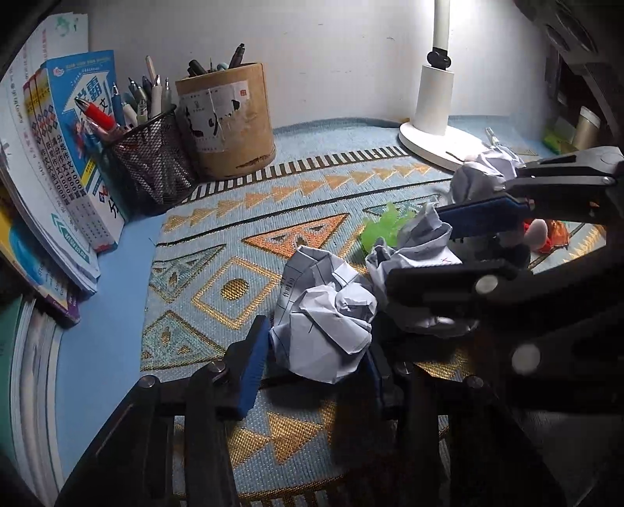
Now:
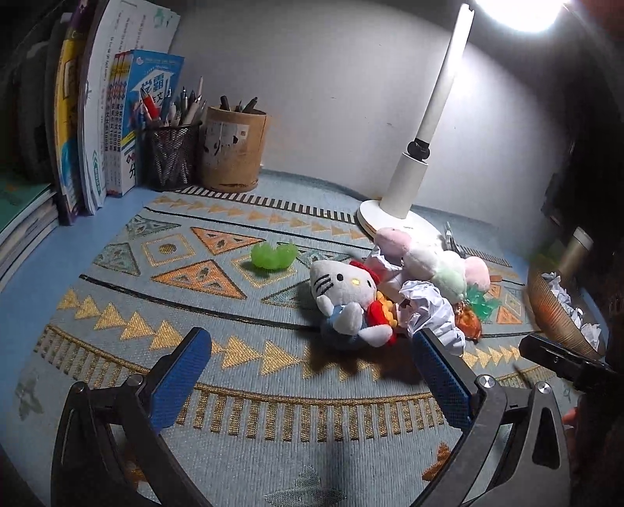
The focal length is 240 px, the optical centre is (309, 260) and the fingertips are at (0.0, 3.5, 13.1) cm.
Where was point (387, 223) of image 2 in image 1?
[439, 144]
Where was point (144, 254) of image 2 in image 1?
[208, 317]
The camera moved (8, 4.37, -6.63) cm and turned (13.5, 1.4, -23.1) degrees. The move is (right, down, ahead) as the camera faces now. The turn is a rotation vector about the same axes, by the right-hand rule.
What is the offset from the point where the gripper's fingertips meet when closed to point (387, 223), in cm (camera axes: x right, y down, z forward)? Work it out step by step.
Same point in image 1: (439, 144)
Lens distortion: too large to triangulate
Estimated depth ~ 34.5 cm
Right of the camera ~ 11.8 cm
Down from the camera ~ -5.6 cm
Offset = (right, down, depth) - fingertips = (11.8, -5.6, 34.5) - (0.0, 3.5, 13.1) = (11.8, -9.1, 21.4) cm
Between the fingers? no
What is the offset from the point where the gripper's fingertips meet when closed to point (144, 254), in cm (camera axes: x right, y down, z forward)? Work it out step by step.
Same point in image 1: (208, 317)
Lens distortion: significant, but it mostly cancels in the depth
With the camera's turn undone = (208, 317) rotated by (-13.5, -1.4, 23.1) degrees = (167, 330)
Shift in y = 330 - 254 = 76 px
Pixels from centre = 330 - 260 = 70 px
Depth = (focal length * move down - pixels from centre * move ahead) / shift = (240 * 4.37 - 70 * (-6.63)) / 76 = (1048.8 - (-464.1)) / 76 = 1512.9 / 76 = 19.9 cm
Right of the camera ~ -16.6 cm
Down from the camera ~ -0.6 cm
Offset = (right, down, depth) - fingertips = (-16.6, -0.6, 19.9) - (0.0, 3.5, 13.1) = (-16.6, -4.1, 6.8) cm
Between the fingers? no
